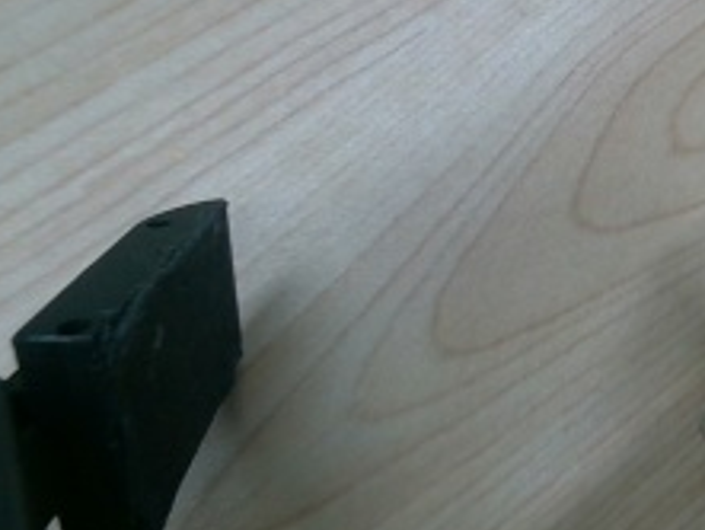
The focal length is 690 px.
Prompt: What is the true 3D distance from point (103,368) to point (126,186)? Round it. Reply in plain English.
Response: Best guess: 6cm.

Prompt: Which one is closer to the lens, point (170,301) or point (438,14), in this image? Reply in plain English.
Response: That's point (170,301).

Prompt: From point (585,39), how far is point (374,100)? Round it. Reply in plain English.
Response: Close to 4cm.

Prompt: camera to point (374,100) distance pls
Round it. Reply in plain English.
Response: That's 12cm.

Prompt: farther from camera: point (467,496) or point (126,186)? Reply in plain English.
Response: That would be point (126,186).

Prompt: How far do you reckon point (467,496) is from point (438,14)? Round it. Reply in plain English.
Response: Looks like 8cm.

Prompt: Depth-wise, point (585,39) or point (103,368): which comes first? Reply in plain English.
Response: That would be point (103,368).

